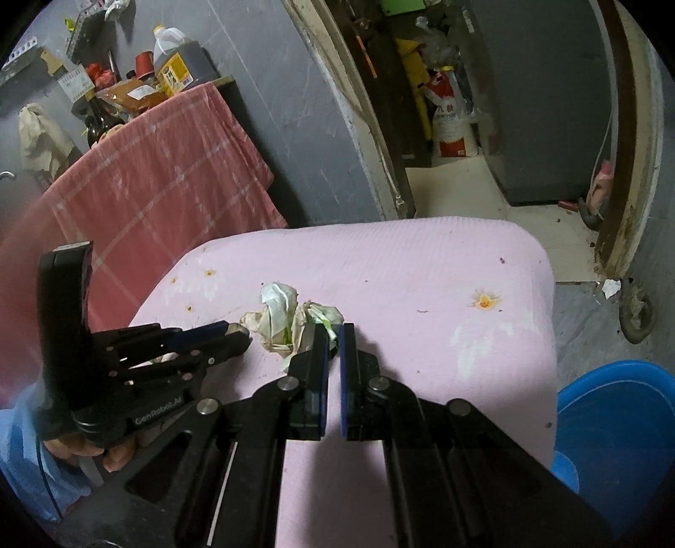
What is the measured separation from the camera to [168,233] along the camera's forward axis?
372 millimetres

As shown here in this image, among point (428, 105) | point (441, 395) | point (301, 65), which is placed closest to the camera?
point (441, 395)

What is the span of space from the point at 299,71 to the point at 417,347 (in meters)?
0.542

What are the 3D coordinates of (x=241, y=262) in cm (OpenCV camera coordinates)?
(-9.9, -0.6, 27.0)

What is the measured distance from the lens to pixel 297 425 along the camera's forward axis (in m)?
0.063

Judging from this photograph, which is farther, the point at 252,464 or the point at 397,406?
the point at 397,406

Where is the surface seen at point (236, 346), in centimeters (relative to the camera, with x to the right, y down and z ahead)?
(-7.1, 5.8, 17.6)

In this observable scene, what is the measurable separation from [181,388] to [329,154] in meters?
0.559

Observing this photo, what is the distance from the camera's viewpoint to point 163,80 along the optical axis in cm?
39.8

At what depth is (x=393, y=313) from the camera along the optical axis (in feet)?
0.489

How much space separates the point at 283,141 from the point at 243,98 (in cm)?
15.3

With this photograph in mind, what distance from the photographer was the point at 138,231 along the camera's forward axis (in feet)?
1.059

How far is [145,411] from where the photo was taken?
0.293 ft

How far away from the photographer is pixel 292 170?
2.038ft

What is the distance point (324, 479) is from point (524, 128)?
0.971 metres

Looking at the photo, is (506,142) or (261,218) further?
(506,142)

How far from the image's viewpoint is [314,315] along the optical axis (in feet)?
0.424
